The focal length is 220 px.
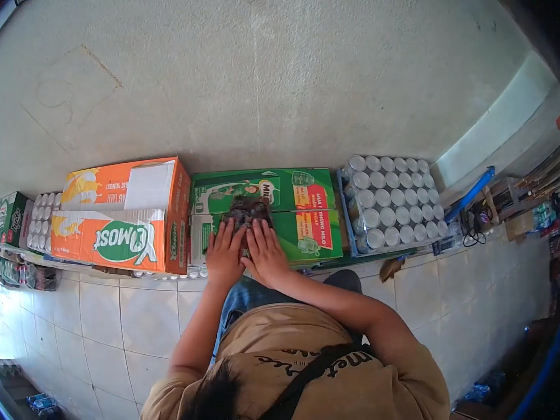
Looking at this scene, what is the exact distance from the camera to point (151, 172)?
0.425m

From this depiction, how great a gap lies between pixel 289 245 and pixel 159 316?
883 mm

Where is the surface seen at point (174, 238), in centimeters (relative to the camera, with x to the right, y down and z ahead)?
(-22.7, 6.1, 42.0)

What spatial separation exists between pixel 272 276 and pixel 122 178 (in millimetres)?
441

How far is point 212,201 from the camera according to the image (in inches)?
21.04

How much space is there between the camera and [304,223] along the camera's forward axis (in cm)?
55.3

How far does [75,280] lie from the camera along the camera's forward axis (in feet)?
2.849

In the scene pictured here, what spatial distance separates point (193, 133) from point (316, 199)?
0.352 meters

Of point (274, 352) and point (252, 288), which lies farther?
point (252, 288)

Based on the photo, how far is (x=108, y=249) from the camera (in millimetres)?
361

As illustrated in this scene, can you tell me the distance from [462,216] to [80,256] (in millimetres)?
1332

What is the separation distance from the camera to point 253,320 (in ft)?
1.281

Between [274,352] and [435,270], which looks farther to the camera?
[435,270]

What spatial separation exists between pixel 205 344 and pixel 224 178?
0.427 m

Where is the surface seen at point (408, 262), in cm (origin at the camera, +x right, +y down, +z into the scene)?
(77.3, 30.4, 108.2)

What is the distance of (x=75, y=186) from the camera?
40.3cm

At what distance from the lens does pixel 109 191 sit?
0.421 m

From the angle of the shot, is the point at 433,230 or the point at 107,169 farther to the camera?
the point at 433,230

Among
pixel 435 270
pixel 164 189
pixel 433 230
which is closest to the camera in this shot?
pixel 164 189

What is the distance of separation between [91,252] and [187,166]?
33.9 cm

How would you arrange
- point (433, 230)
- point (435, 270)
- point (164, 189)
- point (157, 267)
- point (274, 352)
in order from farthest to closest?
1. point (435, 270)
2. point (433, 230)
3. point (164, 189)
4. point (157, 267)
5. point (274, 352)

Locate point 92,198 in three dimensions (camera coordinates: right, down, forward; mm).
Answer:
(-499, -34, 412)

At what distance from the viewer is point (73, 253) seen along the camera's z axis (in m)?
0.343
